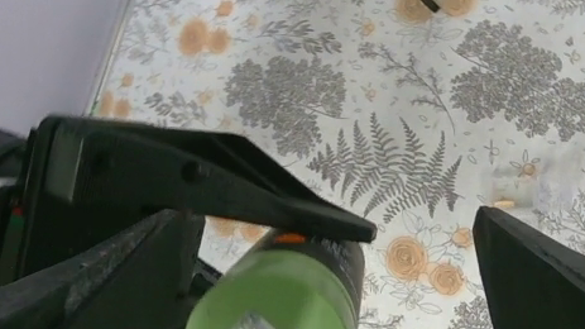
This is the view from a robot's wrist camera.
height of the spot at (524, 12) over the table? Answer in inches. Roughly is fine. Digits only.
0
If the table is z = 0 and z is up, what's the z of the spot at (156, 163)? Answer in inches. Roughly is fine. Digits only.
14
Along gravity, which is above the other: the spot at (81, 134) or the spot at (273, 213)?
spot at (81, 134)
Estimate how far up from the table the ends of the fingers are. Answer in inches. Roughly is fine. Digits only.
14
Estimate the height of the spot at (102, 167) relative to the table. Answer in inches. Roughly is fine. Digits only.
15
